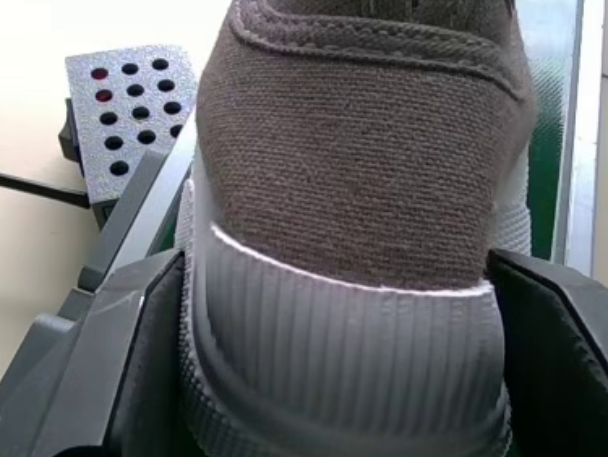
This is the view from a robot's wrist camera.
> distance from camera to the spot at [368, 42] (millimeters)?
It's roughly 84 mm from the lens.
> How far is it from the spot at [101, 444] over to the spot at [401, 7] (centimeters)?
Around 6.5 cm, point to point.
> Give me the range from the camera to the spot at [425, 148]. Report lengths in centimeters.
Roughly 8.3 cm from the viewpoint.
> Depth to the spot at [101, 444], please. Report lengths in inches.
Roughly 2.3 in.
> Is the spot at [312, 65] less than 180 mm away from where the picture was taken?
Yes.
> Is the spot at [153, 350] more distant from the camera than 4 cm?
Yes.
